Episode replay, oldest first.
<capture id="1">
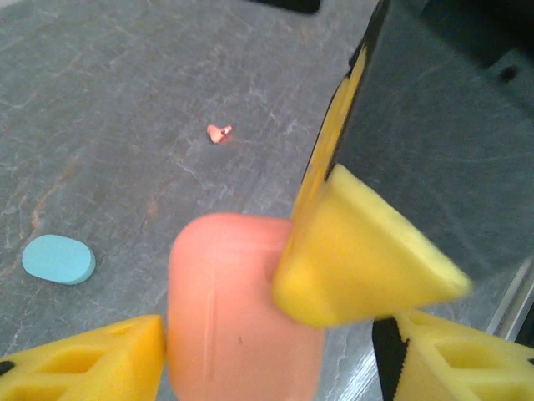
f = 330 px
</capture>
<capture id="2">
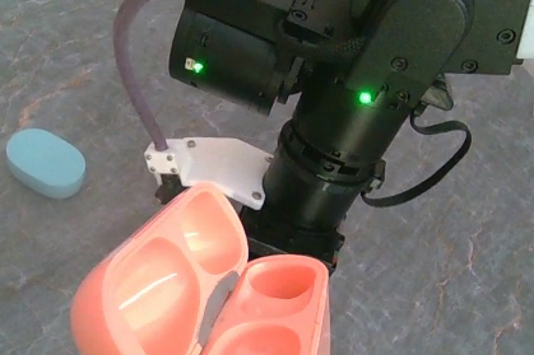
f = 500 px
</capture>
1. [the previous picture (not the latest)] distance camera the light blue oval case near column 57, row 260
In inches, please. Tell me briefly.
11.8 inches.
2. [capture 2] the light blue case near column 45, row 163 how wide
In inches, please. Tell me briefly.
The light blue case near column 45, row 163: about 2.4 inches.
